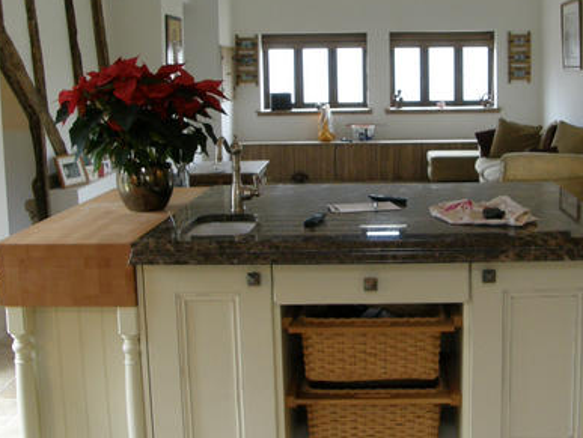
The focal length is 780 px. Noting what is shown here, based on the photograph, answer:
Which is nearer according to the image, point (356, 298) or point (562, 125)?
point (356, 298)

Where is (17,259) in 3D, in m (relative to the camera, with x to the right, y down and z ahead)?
(-0.77, 0.11, 2.34)

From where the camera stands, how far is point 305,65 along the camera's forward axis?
9.37 m

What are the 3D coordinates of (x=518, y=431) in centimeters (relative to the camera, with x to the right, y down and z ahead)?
(68, 63, 231)

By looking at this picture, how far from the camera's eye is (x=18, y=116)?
5.32 m

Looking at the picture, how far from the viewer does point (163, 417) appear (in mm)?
2422

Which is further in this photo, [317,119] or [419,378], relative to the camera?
[317,119]

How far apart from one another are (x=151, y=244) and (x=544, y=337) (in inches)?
45.9

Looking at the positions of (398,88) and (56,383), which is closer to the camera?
(56,383)

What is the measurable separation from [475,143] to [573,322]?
6.90 meters

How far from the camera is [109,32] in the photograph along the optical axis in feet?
22.4

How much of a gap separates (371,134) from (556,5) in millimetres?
2548

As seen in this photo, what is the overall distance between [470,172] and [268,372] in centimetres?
608

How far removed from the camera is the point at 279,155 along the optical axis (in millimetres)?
8965

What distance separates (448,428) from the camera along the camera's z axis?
2601 mm

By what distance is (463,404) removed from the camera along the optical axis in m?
2.36

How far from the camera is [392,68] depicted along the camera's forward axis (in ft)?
30.2

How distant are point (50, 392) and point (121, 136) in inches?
31.9

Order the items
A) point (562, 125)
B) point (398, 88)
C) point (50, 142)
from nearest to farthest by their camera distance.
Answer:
point (50, 142) < point (562, 125) < point (398, 88)

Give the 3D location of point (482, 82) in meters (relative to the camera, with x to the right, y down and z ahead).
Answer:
(2.32, -1.66, 9.24)

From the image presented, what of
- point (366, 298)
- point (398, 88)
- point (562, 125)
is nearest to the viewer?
point (366, 298)

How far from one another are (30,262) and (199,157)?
263 inches

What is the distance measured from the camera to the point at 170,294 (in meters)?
2.34
